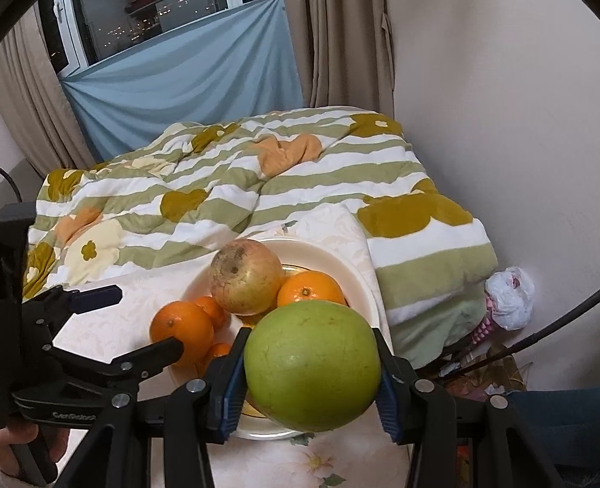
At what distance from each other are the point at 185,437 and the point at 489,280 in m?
0.70

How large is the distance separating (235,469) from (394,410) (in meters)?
0.19

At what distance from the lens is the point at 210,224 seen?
22.21 inches

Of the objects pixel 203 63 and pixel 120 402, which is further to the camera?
pixel 203 63

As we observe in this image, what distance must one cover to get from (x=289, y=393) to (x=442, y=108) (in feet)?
3.13

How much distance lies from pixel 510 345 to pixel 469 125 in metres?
0.65

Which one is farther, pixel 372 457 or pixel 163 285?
pixel 163 285

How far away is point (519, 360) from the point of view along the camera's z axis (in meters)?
0.48

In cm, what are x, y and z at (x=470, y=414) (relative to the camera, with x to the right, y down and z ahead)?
(5.4, 5.2, 5.6)

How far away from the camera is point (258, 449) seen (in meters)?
0.17

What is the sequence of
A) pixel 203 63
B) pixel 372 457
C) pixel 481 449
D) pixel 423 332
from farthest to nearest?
pixel 203 63 → pixel 423 332 → pixel 372 457 → pixel 481 449

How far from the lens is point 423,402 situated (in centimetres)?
6.3

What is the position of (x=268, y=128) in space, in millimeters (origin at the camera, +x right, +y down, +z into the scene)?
(-125, -449, 952)

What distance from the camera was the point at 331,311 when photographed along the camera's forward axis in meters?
0.09

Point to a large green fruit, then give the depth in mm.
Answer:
(311, 368), 74 mm

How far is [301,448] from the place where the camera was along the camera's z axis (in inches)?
6.71

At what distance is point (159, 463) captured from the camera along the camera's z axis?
0.16m

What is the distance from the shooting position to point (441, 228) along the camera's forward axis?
0.41 metres

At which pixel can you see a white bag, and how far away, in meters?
(510, 297), 0.476 meters
